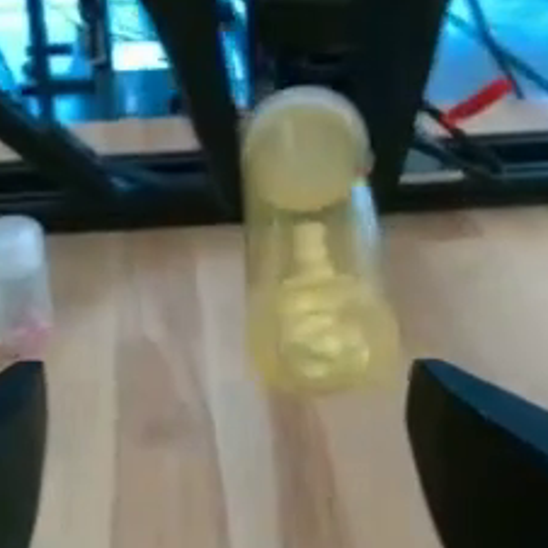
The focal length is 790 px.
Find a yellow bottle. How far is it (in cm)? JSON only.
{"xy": [318, 311], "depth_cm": 12.6}
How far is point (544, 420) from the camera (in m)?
0.09
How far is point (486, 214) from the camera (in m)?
0.48
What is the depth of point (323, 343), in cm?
12.2
